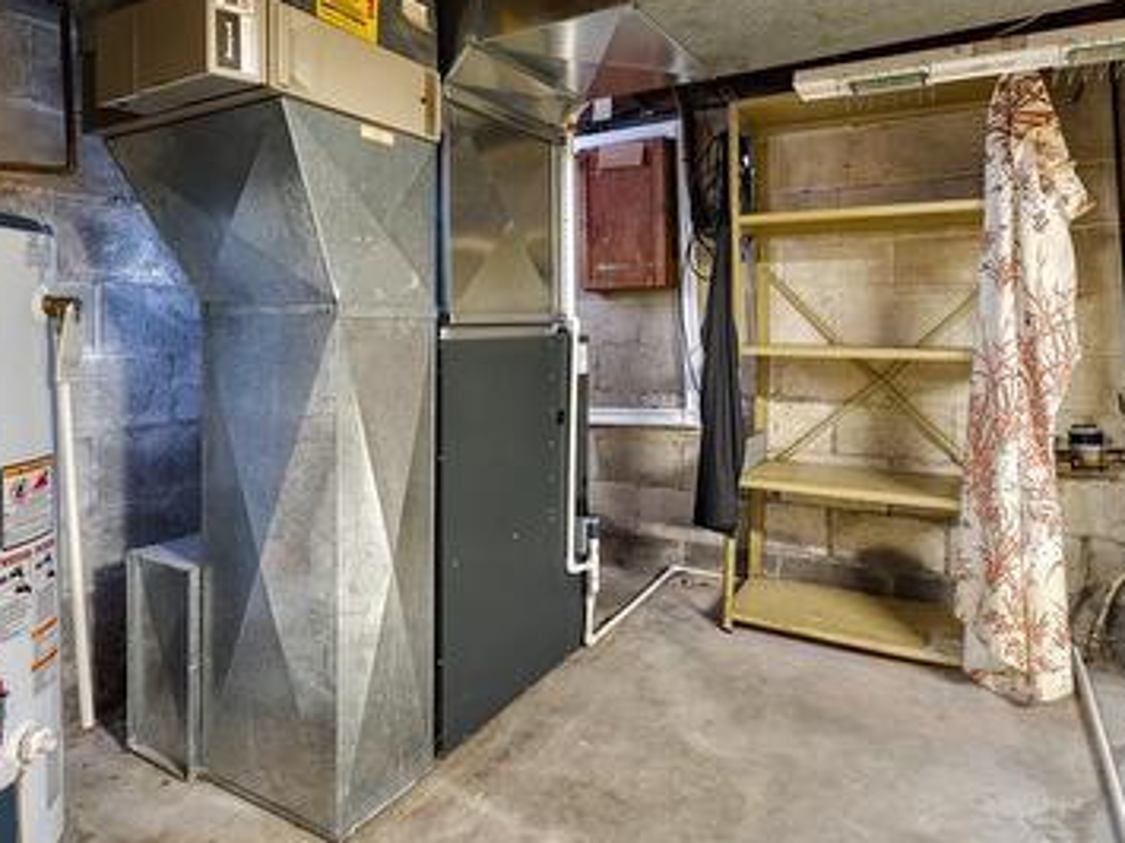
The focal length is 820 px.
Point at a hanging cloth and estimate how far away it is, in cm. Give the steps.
Position in the image: (1018, 404)
Endpoints: (1012, 695), (1031, 74)
Apparent span = √((1031 − 1012)² + (695 − 74)²) = 621 px
True span ≈ 178.0 cm
Distance from the camera = focal length × true span / apparent span = 820 × 178.0 / 621 = 235.0 cm
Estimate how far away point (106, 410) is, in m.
2.269
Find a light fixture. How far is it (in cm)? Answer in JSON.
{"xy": [1034, 52], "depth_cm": 210.8}
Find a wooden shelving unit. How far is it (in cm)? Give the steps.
Position in the image: (844, 356)
Endpoints: (831, 102), (850, 648)
Apparent span = √((850 − 831)² + (648 − 102)²) = 546 px
True span ≈ 187.1 cm
Distance from the camera = focal length × true span / apparent span = 820 × 187.1 / 546 = 281.0 cm
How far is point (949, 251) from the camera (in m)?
2.899
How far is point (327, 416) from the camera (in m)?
1.879
